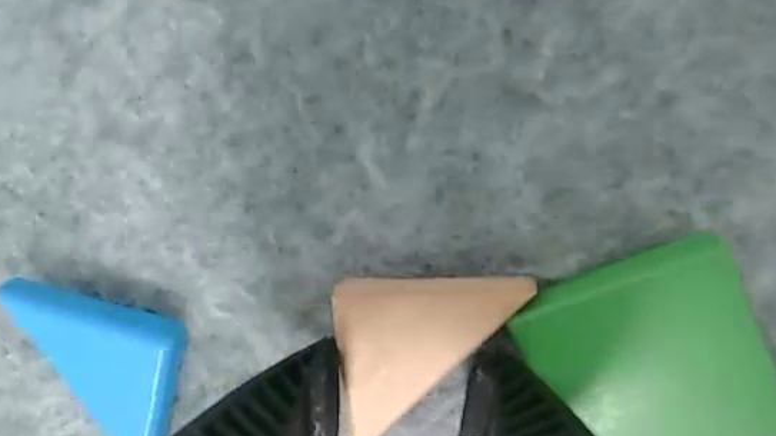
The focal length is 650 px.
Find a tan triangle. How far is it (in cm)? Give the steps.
Location: (410, 346)
Edges: (363, 278), (447, 371)
Span in the image = sqrt((447 - 363)^2 + (371 - 278)^2) = 125 px
Physical span: about 2.2 cm
Depth = focal length * physical span / span in the image = 650 * 2.2 / 125 = 11.4 cm
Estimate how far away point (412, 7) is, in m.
0.103
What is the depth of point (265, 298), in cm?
12.5
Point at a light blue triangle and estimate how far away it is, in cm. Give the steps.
Location: (112, 352)
Edges: (63, 378), (147, 311)
Span in the image = sqrt((147 - 63)^2 + (378 - 311)^2) = 107 px
Physical span: about 2.1 cm
Depth = focal length * physical span / span in the image = 650 * 2.1 / 107 = 12.8 cm
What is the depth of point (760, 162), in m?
0.102
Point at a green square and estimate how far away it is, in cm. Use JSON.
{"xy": [646, 352], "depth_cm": 10.7}
